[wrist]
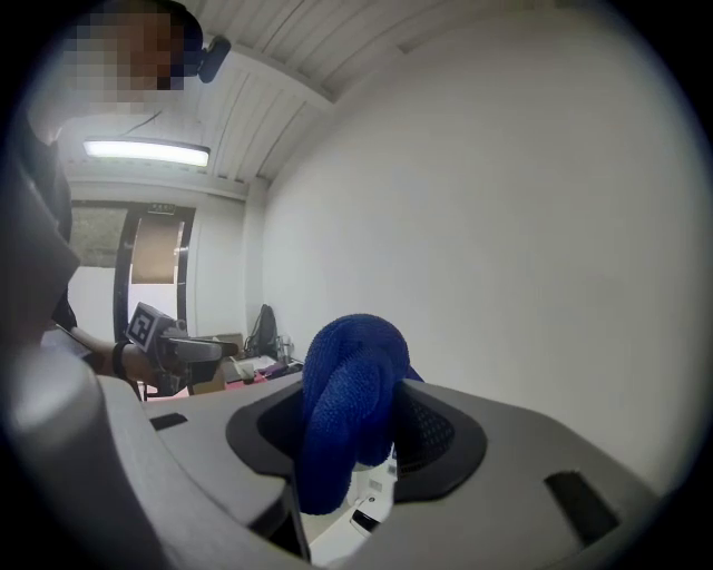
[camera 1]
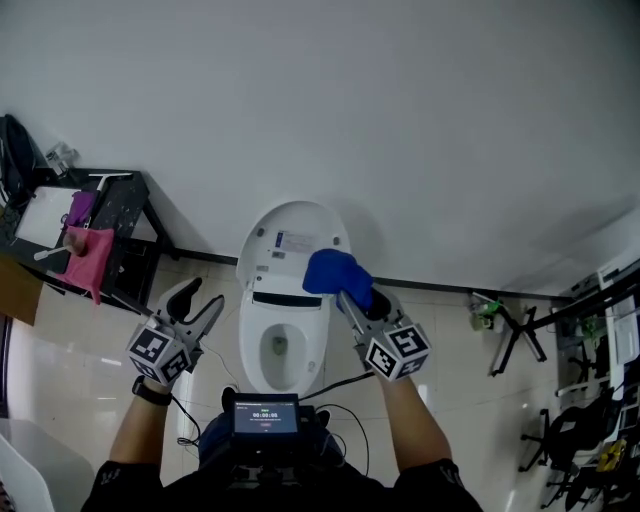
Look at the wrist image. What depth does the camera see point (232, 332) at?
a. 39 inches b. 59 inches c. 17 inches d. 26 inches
b. 59 inches
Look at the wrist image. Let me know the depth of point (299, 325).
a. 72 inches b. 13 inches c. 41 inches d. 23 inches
c. 41 inches
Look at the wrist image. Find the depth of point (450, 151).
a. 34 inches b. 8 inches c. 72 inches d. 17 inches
d. 17 inches
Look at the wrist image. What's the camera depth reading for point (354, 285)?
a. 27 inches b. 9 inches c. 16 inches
a. 27 inches
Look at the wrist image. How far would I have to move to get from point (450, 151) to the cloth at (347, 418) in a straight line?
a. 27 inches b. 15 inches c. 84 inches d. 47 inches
a. 27 inches
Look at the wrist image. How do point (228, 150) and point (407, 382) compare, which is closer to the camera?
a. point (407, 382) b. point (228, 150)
a. point (407, 382)
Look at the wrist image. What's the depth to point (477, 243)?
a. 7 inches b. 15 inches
b. 15 inches
